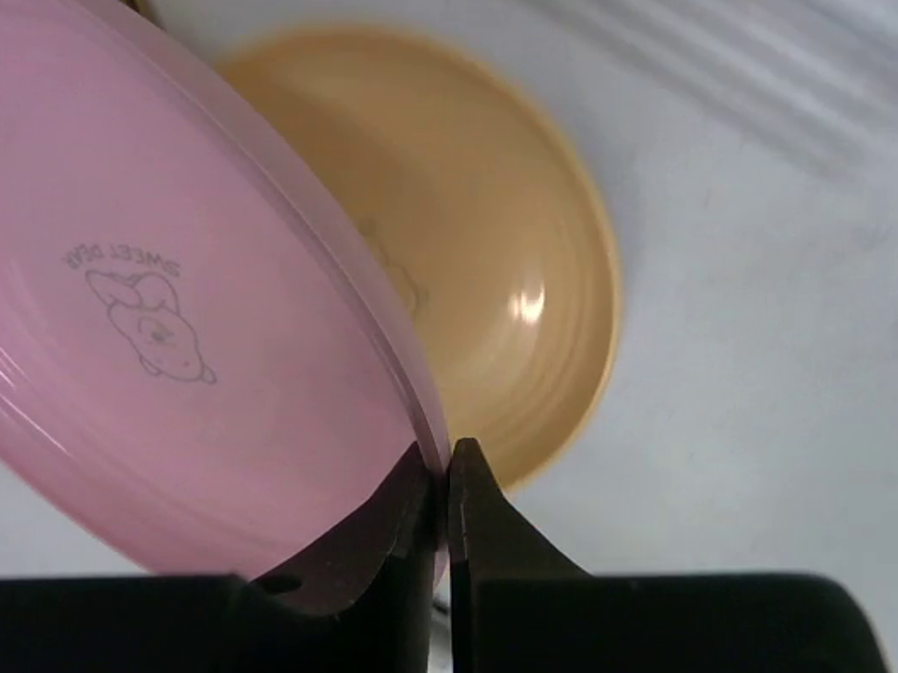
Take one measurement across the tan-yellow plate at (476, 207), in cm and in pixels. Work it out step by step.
True span ~ 16.1 cm
Opposite edges: (344, 28), (588, 412)
Span in the image = sqrt((588 - 344)**2 + (412 - 28)**2) = 455 px
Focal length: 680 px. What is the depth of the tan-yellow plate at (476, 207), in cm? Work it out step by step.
Distance = focal length * true span / span in the image = 680 * 16.1 / 455 = 24.1 cm
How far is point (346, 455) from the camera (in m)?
0.168
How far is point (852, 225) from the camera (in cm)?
23.9
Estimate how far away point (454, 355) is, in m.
0.281
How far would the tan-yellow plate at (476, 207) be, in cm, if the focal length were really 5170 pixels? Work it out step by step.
Distance = focal length * true span / span in the image = 5170 * 16.1 / 455 = 182.9 cm
